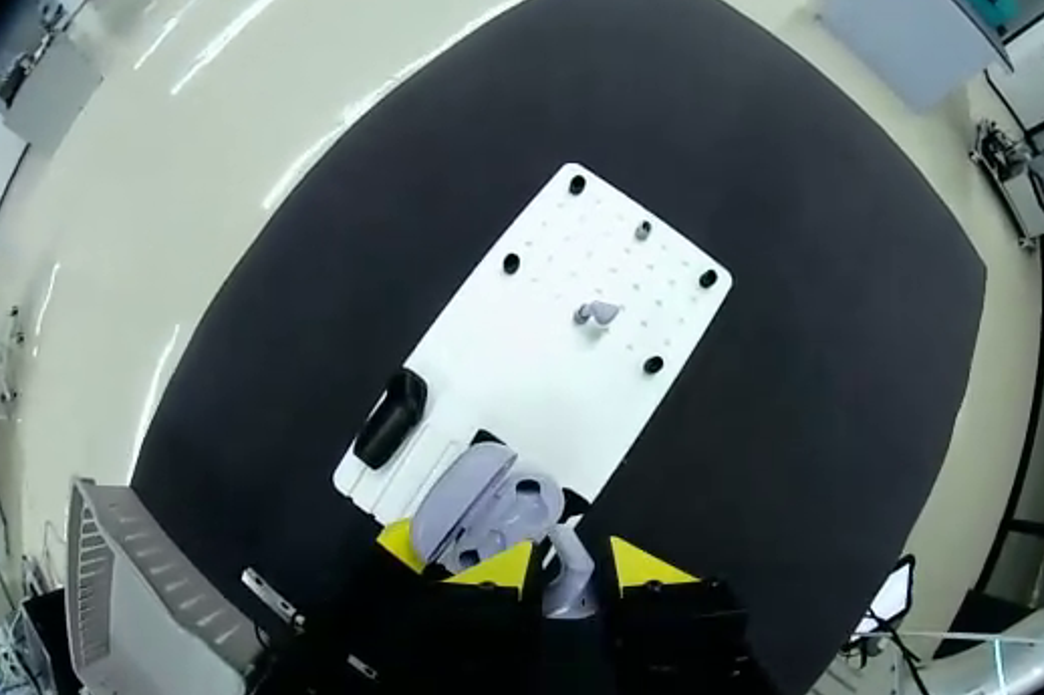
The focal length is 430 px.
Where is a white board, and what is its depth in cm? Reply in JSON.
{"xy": [563, 389], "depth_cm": 28.5}
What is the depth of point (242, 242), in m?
0.26
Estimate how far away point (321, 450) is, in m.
0.26
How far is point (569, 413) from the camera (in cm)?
28.4
